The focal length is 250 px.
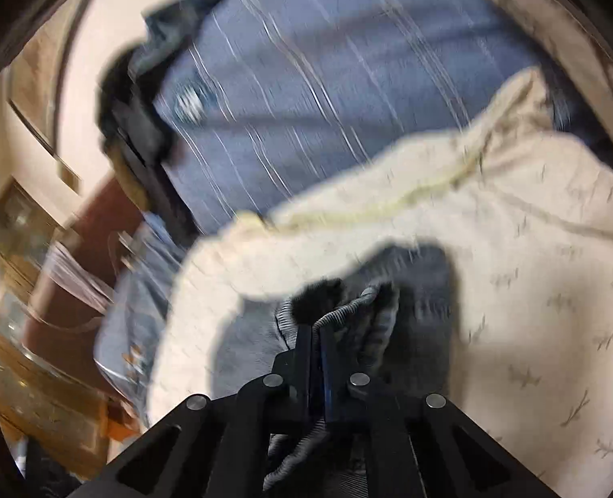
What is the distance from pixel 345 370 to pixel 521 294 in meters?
0.149

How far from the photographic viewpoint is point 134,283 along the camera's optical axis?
0.641 meters

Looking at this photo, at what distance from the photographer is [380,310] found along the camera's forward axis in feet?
0.518

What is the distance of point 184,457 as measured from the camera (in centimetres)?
4.0

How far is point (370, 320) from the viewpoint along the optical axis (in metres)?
0.153

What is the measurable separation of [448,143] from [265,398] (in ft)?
0.972

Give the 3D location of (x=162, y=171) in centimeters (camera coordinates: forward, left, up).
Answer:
(54.5, 37.3, 20.6)

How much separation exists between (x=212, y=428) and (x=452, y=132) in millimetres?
337

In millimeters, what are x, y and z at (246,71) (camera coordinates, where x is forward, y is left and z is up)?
(315, 97, 285)

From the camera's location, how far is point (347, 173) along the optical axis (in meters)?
0.357

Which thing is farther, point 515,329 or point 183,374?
point 183,374

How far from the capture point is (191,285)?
558mm

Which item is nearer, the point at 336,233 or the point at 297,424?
the point at 297,424

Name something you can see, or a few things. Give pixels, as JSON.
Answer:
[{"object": "pants", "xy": [348, 333]}]

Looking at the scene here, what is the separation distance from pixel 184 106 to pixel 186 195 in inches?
8.78

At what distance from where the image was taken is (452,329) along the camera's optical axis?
0.474 feet

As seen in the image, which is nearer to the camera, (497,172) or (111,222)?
(497,172)

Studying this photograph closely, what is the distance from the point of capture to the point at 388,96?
0.260 meters
